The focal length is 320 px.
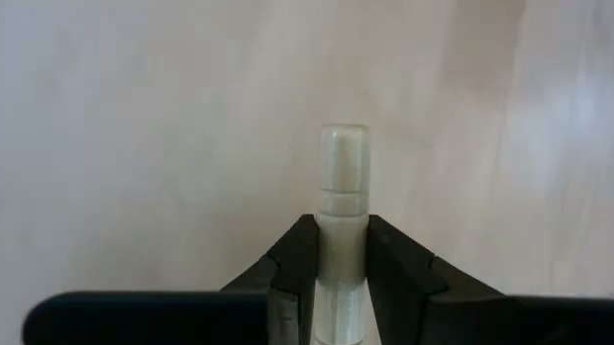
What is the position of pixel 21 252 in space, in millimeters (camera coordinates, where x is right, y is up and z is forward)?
(-99, -28, 110)

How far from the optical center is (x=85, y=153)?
120mm

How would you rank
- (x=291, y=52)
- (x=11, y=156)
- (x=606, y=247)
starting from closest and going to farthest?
(x=11, y=156) → (x=291, y=52) → (x=606, y=247)

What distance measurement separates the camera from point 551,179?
0.583 feet

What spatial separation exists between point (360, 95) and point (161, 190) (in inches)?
3.88

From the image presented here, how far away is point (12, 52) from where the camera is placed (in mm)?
120

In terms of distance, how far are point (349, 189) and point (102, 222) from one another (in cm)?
9.2

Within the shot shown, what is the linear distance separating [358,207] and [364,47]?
98 mm

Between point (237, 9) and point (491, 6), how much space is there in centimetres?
15.0

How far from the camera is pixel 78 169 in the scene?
4.68 inches

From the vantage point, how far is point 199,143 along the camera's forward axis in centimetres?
13.2

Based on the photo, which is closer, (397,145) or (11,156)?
(11,156)

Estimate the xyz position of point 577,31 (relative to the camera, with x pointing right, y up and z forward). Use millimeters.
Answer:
(175, 92, 204)

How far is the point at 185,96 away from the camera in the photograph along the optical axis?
134mm

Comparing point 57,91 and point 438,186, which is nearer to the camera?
point 57,91

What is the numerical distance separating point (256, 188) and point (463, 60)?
0.134 metres

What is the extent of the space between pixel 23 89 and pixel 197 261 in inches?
3.58

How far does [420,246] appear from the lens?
7.9 cm

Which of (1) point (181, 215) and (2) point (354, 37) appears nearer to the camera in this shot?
(1) point (181, 215)

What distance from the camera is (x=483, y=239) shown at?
0.523 ft

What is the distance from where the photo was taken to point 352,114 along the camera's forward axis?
152 mm

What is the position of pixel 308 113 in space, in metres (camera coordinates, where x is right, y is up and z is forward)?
(0.001, 0.027, 0.146)

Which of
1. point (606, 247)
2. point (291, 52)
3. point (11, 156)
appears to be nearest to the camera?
point (11, 156)
